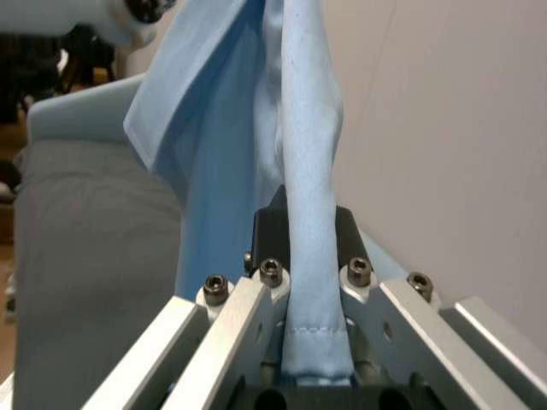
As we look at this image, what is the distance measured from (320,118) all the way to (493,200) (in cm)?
58.0

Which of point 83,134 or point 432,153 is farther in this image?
point 83,134

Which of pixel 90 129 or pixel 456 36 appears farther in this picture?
pixel 90 129

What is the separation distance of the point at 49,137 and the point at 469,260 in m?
1.734

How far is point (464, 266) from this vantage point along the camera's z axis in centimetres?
56.8

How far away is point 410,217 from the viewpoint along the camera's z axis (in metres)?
0.644

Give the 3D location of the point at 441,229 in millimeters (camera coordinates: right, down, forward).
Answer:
(370, 37, 598)

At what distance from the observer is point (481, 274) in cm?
54.6

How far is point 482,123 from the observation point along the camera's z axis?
0.531 m

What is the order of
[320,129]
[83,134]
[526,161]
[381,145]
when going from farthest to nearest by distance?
[83,134] → [381,145] → [526,161] → [320,129]

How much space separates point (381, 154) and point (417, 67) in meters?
0.162

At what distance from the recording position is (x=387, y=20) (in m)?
0.654

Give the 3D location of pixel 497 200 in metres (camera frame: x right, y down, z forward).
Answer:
(0.432, -0.009, 0.521)

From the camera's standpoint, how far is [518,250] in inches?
19.80

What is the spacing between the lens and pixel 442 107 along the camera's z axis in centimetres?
58.2

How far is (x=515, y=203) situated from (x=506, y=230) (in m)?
0.040

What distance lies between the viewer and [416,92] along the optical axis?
61.8cm
